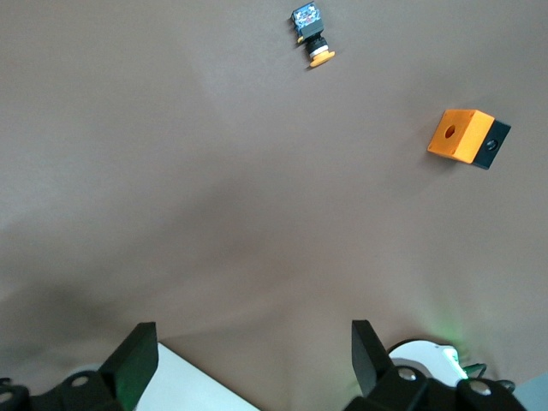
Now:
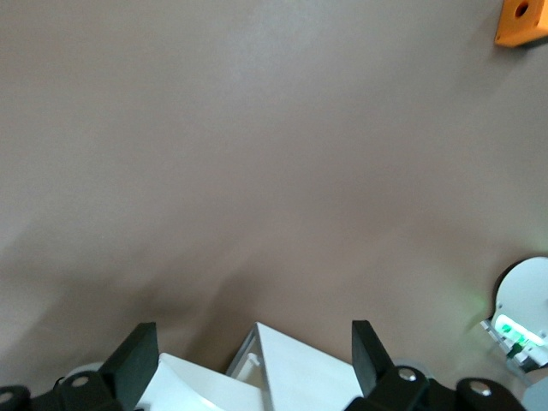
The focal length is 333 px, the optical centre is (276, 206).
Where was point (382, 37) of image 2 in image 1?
[322, 122]
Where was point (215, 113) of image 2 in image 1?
[151, 157]
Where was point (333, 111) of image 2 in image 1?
[262, 178]
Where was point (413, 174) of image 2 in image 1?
[327, 247]
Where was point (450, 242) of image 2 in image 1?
[349, 312]
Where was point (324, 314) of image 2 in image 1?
[220, 348]
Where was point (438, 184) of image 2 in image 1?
[348, 260]
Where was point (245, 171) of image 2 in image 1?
[170, 213]
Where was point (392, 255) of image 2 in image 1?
[293, 312]
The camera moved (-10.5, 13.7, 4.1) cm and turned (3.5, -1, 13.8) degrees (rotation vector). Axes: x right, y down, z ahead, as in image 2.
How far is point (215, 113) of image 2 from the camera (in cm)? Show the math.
Match in image 1: (151, 157)
Lens distortion: small
Without the rotation = (151, 157) rotated by (-3.5, 1, -13.8) degrees = (153, 208)
Parallax in y = 208 - 113 = 95 px
Pixels from centre = 208 - 206 = 2 px
Depth = (focal length * move down - pixels from centre * move ahead) / parallax = (333 * 13.7 - 2 * 4.1) / 95 = (4562.1 - 8.2) / 95 = 4553.9 / 95 = 47.9 cm
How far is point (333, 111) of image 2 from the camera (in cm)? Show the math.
Match in image 1: (262, 178)
Lens distortion: small
Without the rotation = (262, 178) rotated by (-3.5, 1, -13.8) degrees = (264, 202)
Parallax in y = 202 - 111 = 91 px
Pixels from centre = 202 - 206 = -4 px
Depth = (focal length * move down - pixels from centre * move ahead) / parallax = (333 * 13.7 - (-4) * 4.1) / 91 = (4562.1 - (-16.4)) / 91 = 4578.5 / 91 = 50.3 cm
